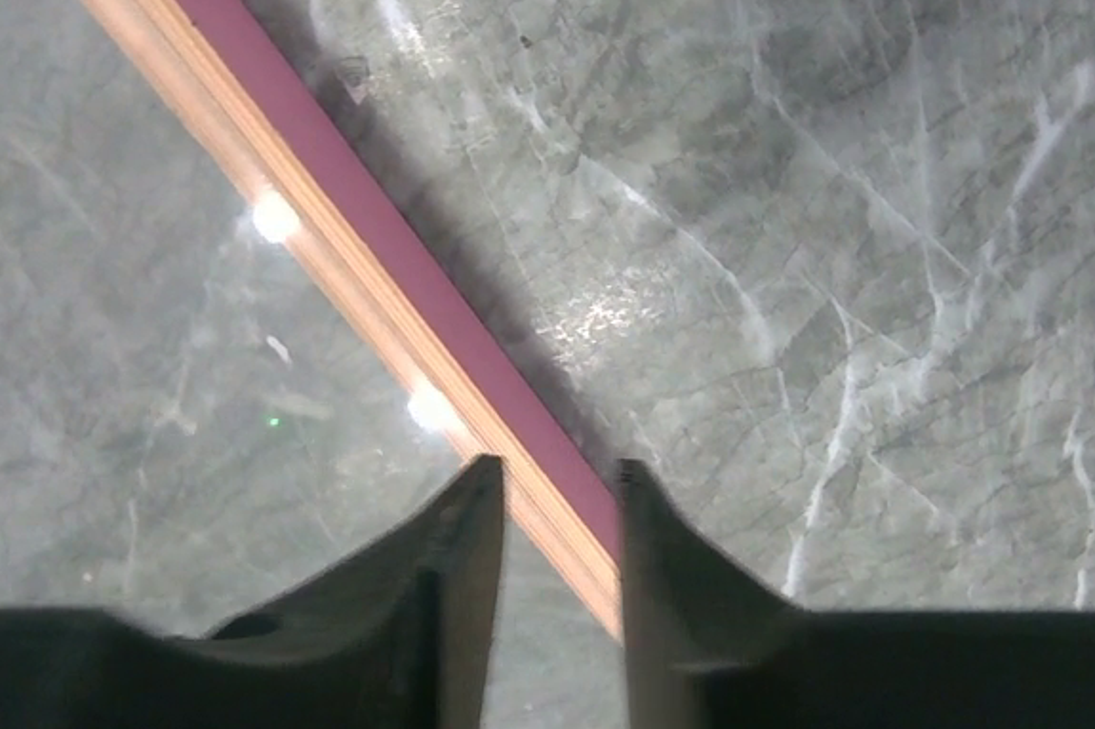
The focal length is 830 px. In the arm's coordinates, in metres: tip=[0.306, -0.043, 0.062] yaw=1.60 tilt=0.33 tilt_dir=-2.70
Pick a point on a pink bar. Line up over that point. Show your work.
Pink bar: pixel (425, 286)
Where the gripper would land: (598, 323)
Gap right in the picture ≈ -0.038 m
Gap up in the picture ≈ 0.011 m
Picture right, in the arm's axes = (cos(yaw), sin(yaw)) = (cos(1.60), sin(1.60)) = (-0.029, 1.000)
Picture up, in the arm's axes = (-sin(yaw), cos(yaw)) = (-1.000, -0.029)
Move = gap right · picture right + gap up · picture up = -0.038 · (-0.029, 1.000) + 0.011 · (-1.000, -0.029) = (-0.010, -0.038) m
Target = tip + move = (0.306, -0.043) + (-0.010, -0.038) = (0.296, -0.081) m
Length of the move = √((-0.010)² + (-0.038)²) = 0.039 m
Already lined up (within 0.02 m)? 0.039 ≥ 0.02, so no
